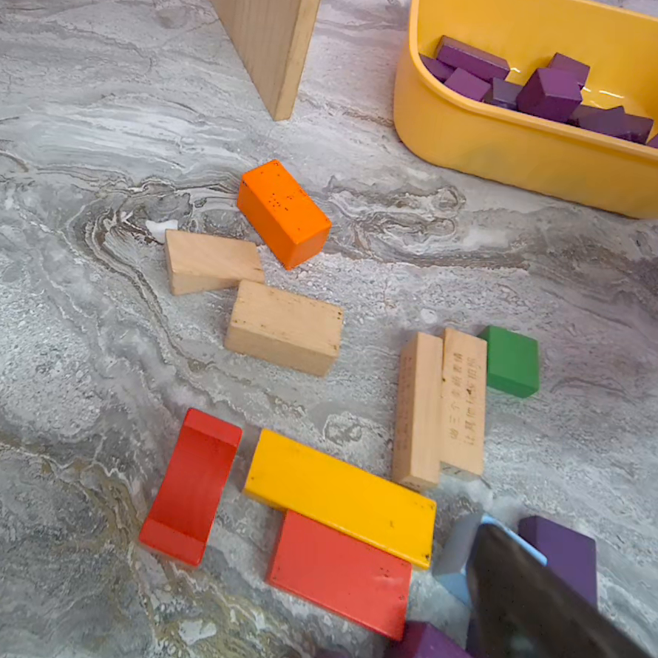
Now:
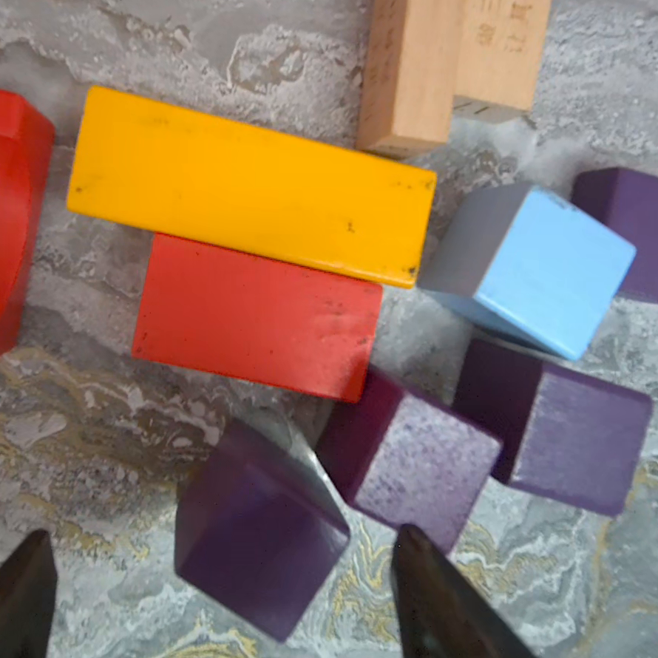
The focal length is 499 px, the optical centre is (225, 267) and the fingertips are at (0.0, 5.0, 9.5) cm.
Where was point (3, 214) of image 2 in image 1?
[212, 485]
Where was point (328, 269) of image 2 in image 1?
[380, 548]
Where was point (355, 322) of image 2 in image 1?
[396, 583]
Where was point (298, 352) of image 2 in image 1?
[364, 598]
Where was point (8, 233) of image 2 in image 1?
[212, 497]
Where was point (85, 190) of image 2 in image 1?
[256, 480]
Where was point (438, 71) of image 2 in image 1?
[431, 448]
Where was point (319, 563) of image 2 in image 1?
out of view
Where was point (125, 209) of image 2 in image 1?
[275, 494]
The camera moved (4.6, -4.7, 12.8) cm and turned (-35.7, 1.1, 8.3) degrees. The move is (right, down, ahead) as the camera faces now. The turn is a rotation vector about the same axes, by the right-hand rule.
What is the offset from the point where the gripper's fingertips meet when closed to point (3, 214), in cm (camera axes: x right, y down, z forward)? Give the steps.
Same point in image 1: (212, 485)
Lens distortion: small
Without the rotation = (212, 485) rotated by (35.7, -1.1, -8.3) degrees = (211, 161)
Parallax in x = 211 - 3 = 208 px
Pixels from centre = 211 - 225 = -14 px
Depth = (focal length * move right - pixels from centre * move ahead) / parallax = (499 * 4.6 - (-14) * 12.8) / 208 = (2295.4 - (-179.2)) / 208 = 2474.6 / 208 = 11.9 cm
Right of the camera = (x - centre x) * depth / focal length = (3 - 225) * 11.9 / 499 = -5.3 cm
Down from the camera = (y - centre y) * depth / focal length = (214 - 267) * 11.9 / 499 = -1.3 cm
Offset = (right, down, depth) - fingertips = (-5.3, -1.3, 11.9) - (0.0, 5.0, 9.5) = (-5.3, -6.3, 2.4) cm
If I closed now, would that point be between the fingertips? no
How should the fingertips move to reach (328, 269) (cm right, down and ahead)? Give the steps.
Same point in image 1: (380, 548)
Lens distortion: small, but non-square pixels can throw off triangulation
Depth by eye ≈ 12.7 cm
Right of the camera = (x - centre x) * depth / focal length = (328 - 225) * 12.7 / 499 = 2.6 cm
Down from the camera = (y - centre y) * depth / focal length = (269 - 267) * 12.7 / 499 = 0.1 cm
Offset = (right, down, depth) - fingertips = (2.6, 0.1, 12.7) - (0.0, 5.0, 9.5) = (2.6, -4.9, 3.2) cm
If I closed now, would that point be between the fingertips? no
